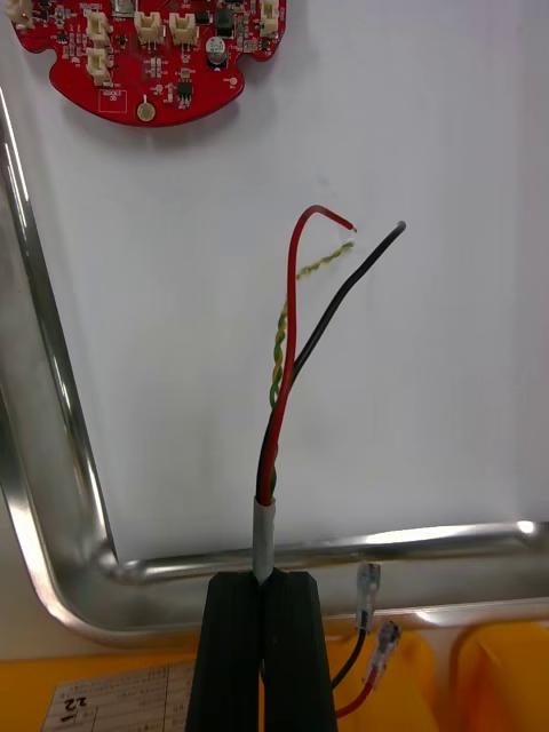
depth at the metal tray at (47, 459) (centimetres): 18.4
the spot at (49, 491) → the spot at (124, 275) length (centimetres): 9.4
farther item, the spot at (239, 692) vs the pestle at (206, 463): Not visible
range to the spot at (336, 341) (centimetres): 18.6
round red circuit board pixel: (148, 56)
